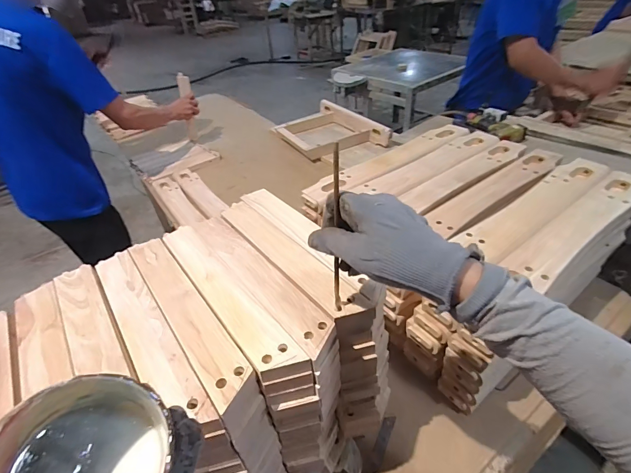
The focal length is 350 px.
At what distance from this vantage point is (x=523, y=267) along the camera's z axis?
1.604 feet

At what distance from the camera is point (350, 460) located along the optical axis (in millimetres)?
517

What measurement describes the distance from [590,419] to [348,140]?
49.03 inches

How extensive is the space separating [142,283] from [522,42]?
4.514 feet

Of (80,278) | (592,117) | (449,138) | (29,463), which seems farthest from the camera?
(592,117)

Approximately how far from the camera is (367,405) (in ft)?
1.549

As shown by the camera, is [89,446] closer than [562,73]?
Yes

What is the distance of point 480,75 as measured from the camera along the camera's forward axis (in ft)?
4.414

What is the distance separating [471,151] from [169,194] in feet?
3.016

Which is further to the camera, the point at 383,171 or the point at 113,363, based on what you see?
the point at 383,171

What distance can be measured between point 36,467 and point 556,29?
5.772 ft

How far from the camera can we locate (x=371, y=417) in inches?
18.76

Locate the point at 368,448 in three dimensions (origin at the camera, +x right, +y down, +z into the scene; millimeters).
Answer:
(83, 331, 540)

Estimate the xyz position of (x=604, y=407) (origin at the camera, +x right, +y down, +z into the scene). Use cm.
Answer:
(17.6, 10.4, 21.0)

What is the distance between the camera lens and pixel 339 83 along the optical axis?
2451 mm

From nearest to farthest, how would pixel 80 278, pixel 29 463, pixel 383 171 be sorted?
pixel 29 463 < pixel 80 278 < pixel 383 171

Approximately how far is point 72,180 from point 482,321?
1.281 m

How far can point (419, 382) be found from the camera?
613mm

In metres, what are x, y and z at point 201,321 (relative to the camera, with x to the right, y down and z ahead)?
(-0.121, 0.091, 0.366)

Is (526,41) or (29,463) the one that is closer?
(29,463)

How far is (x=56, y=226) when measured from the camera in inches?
47.02

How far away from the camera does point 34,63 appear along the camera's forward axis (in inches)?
36.40

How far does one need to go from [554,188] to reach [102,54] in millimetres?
1464
